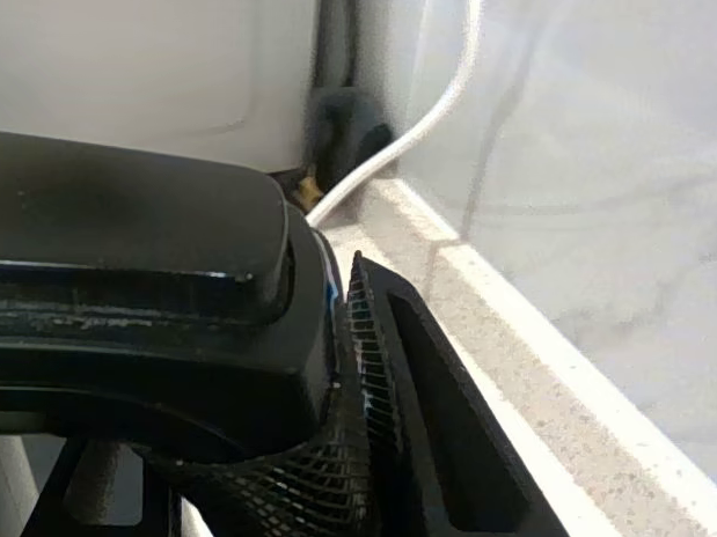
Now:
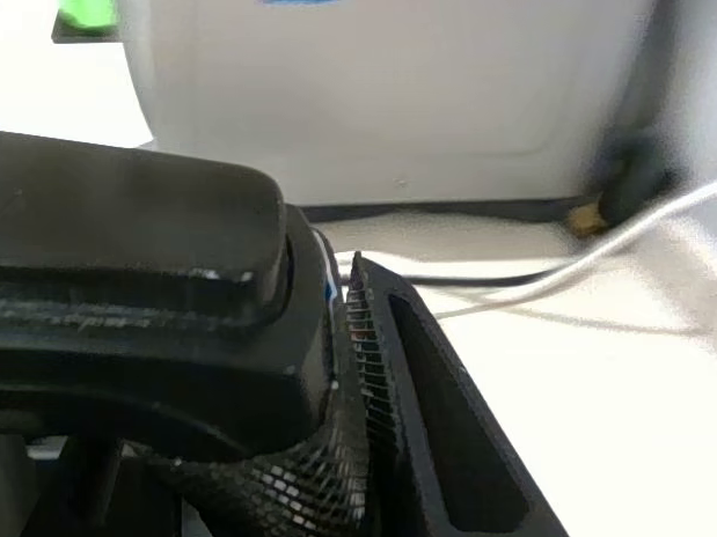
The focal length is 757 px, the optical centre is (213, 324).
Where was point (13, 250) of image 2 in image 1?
on the gripper
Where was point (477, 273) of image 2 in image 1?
hidden
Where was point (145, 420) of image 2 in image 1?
on the gripper
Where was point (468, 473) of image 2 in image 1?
on the gripper
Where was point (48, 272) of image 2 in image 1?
on the gripper
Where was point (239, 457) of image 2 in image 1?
on the gripper
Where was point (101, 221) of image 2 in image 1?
on the gripper
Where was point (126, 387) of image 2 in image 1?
on the gripper
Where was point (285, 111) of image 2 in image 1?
out of view
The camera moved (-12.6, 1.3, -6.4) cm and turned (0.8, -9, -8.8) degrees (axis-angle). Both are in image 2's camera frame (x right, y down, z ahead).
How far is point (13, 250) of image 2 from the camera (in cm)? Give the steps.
Same point in image 1: it moves with the camera, so can't triangulate
Depth: about 6.8 cm
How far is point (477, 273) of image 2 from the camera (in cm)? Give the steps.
Same point in image 1: hidden, so can't triangulate
Depth: about 54.8 cm
